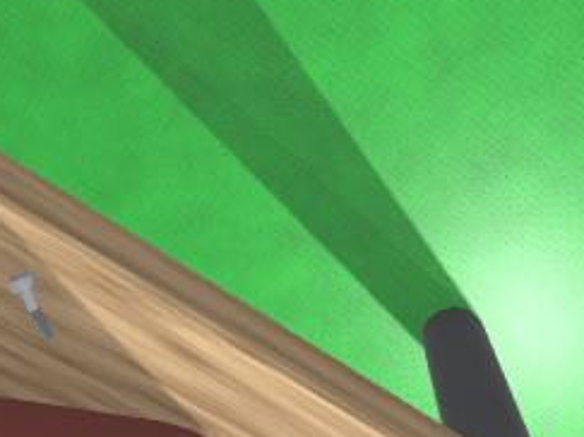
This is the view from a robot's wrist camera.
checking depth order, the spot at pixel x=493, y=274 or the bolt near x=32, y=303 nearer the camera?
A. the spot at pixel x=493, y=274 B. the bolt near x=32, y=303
B
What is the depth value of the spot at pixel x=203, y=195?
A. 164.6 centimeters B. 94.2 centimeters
B
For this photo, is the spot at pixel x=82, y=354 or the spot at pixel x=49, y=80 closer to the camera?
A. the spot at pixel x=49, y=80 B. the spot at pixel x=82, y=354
B
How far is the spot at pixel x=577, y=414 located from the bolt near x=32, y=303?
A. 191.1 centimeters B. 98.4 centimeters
B
